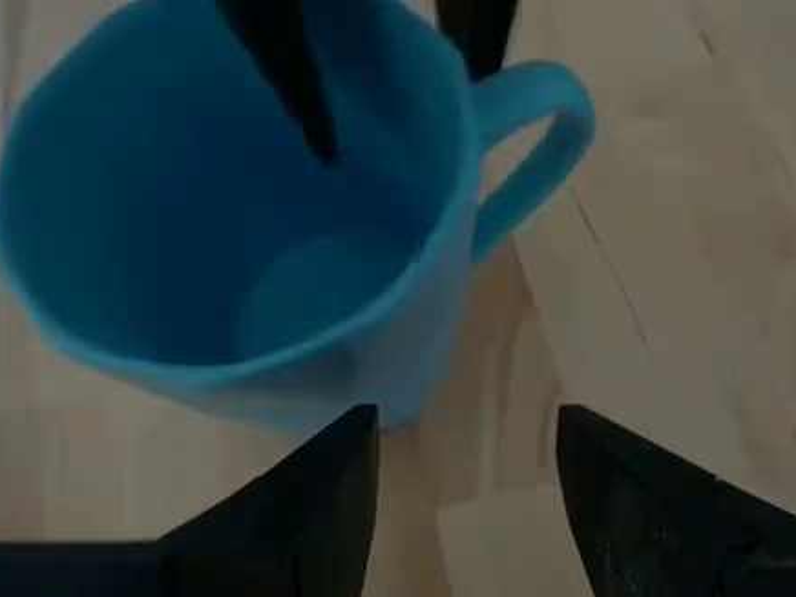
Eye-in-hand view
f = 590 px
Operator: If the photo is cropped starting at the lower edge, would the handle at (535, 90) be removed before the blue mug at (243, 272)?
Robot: no
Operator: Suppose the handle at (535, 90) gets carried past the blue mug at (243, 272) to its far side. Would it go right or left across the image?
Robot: left
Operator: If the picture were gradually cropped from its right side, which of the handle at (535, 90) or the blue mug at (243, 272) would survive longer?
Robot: the blue mug
